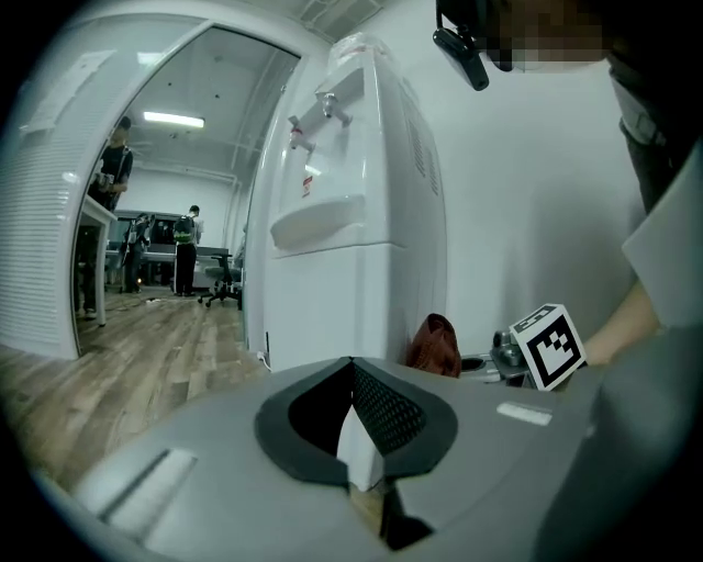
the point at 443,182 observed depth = 0.4 m
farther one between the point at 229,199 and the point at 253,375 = the point at 229,199
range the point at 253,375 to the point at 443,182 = 0.8 m
